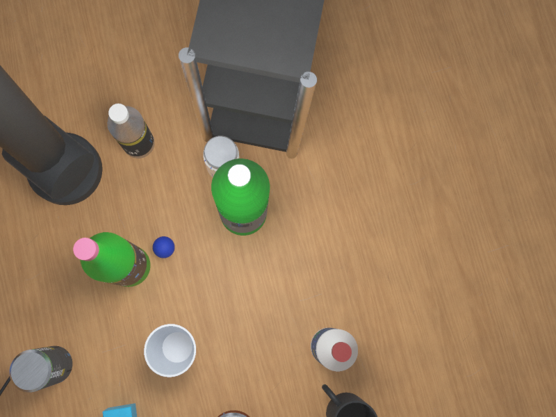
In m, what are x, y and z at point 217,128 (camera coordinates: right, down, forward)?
(-0.113, -0.151, 1.151)

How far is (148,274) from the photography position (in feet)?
3.656

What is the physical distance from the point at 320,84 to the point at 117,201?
44.8 cm

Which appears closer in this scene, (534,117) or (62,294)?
(62,294)

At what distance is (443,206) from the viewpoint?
1159 millimetres

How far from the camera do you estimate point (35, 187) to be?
43.33 inches

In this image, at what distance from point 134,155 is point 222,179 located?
31.8 centimetres

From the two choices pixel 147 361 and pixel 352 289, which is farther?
pixel 352 289

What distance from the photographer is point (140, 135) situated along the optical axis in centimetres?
104.9

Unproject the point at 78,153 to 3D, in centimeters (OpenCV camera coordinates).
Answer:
(-32.9, -9.1, 101.0)

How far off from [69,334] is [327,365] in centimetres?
46.7

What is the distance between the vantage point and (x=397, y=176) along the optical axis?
116.6 centimetres

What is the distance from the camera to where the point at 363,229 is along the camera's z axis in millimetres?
1146

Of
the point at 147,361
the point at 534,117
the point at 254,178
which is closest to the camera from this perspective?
the point at 254,178

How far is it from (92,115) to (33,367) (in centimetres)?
47.3

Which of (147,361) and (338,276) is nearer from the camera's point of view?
(147,361)

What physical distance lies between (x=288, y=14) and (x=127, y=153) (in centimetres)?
46.0

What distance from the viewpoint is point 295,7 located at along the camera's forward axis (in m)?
0.815

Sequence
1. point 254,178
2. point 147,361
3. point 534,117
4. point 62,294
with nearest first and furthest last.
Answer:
point 254,178 → point 147,361 → point 62,294 → point 534,117

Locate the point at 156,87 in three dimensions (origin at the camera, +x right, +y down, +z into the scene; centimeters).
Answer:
(-23.5, -23.3, 117.7)

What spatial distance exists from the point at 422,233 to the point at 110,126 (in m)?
0.596

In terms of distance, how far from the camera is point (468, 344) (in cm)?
111.7

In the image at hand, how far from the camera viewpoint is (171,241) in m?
1.099
